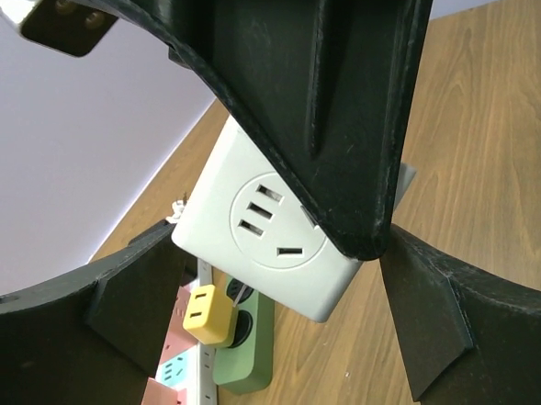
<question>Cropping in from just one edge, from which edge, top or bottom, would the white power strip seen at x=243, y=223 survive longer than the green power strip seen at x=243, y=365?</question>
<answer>Bottom.</answer>
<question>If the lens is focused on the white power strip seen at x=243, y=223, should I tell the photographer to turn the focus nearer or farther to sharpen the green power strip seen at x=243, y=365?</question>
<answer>Farther.</answer>
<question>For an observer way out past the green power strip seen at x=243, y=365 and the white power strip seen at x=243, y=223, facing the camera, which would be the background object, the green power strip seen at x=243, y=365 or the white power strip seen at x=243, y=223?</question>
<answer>The white power strip.</answer>
